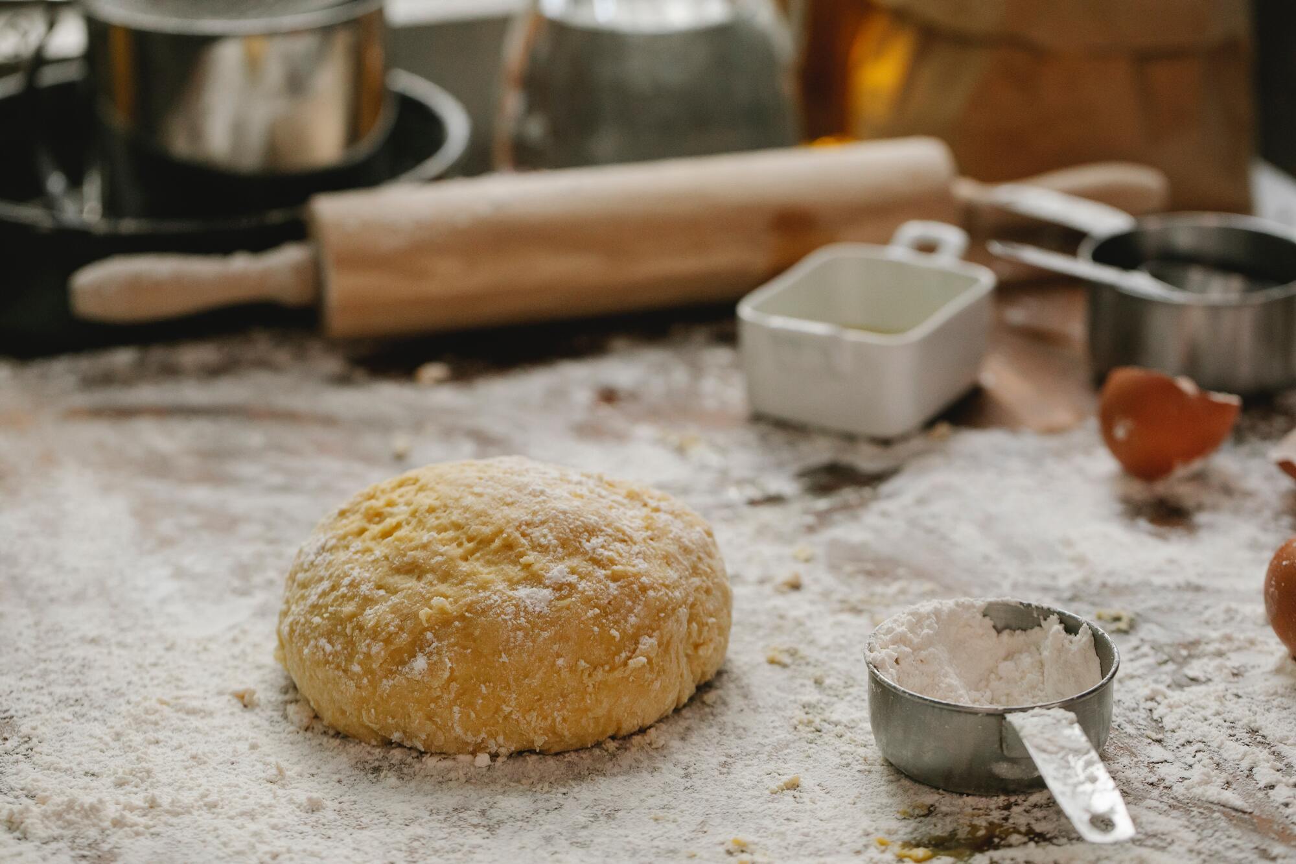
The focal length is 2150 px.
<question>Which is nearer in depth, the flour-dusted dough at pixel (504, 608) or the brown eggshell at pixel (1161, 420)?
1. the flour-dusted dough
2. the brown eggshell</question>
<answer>1</answer>
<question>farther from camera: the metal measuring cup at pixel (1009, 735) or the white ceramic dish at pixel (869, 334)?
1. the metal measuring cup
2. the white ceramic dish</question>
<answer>2</answer>
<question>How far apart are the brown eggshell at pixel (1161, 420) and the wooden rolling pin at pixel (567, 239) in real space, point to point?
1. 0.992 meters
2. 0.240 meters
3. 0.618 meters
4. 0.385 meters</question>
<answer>2</answer>
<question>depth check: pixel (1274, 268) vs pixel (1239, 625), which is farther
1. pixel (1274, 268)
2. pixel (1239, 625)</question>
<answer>1</answer>
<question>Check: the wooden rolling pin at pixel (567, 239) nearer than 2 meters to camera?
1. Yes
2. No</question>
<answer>1</answer>
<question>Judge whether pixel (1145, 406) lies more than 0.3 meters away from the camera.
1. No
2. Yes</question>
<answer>2</answer>
